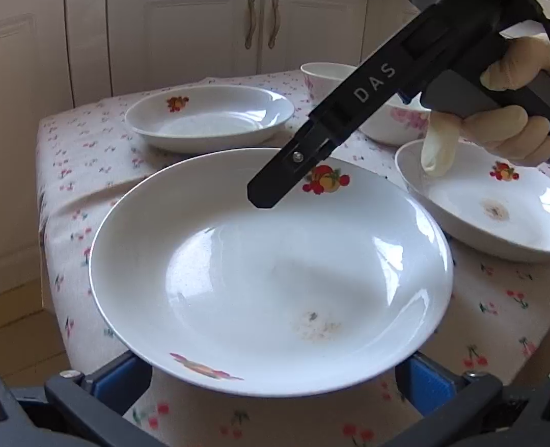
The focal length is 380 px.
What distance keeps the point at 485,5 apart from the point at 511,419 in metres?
0.155

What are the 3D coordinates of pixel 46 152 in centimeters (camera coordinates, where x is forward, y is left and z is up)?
(37.2, 25.9, 8.7)

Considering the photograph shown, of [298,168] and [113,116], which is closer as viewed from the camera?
[298,168]

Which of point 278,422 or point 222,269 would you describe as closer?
point 278,422

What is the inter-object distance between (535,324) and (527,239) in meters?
0.093

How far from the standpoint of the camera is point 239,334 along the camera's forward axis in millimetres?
158

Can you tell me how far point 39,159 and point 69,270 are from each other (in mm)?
220

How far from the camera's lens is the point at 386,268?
0.178 metres

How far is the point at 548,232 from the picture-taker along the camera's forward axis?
266 millimetres

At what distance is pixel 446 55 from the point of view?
140 mm

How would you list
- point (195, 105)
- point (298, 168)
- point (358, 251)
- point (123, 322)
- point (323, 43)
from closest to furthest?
1. point (123, 322)
2. point (298, 168)
3. point (358, 251)
4. point (195, 105)
5. point (323, 43)

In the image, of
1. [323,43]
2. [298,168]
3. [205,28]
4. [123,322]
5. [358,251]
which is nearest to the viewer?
[123,322]

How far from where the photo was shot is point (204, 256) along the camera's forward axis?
202 mm

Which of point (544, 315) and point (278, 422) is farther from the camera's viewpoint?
point (544, 315)

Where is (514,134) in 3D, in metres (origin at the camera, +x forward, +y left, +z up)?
(0.164, -0.122, 0.049)

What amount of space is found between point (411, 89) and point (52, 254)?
9.69 inches

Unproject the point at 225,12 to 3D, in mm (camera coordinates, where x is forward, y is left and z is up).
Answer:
(789, 113, 495)

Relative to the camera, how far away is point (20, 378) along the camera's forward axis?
2.261 ft

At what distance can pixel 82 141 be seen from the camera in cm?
38.7

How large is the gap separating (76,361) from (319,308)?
0.130 meters

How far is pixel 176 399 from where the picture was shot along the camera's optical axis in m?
0.152

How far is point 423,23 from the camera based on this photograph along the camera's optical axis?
5.08 inches

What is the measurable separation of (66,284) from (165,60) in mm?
697
